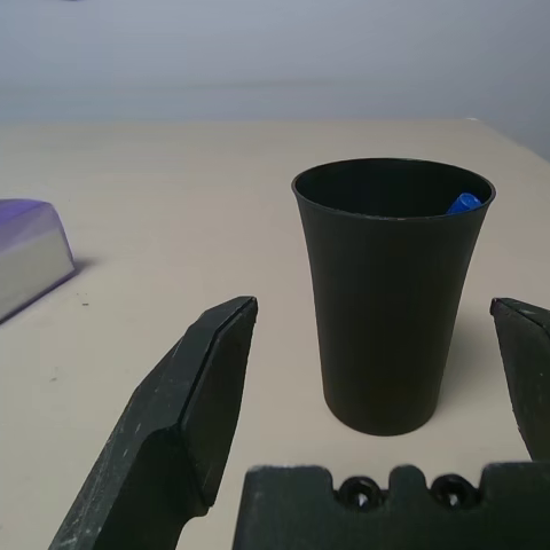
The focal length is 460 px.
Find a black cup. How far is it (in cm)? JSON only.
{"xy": [393, 288], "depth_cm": 18.0}
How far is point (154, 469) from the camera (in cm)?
7.5
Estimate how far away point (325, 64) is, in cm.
116.9
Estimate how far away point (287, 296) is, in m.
0.341
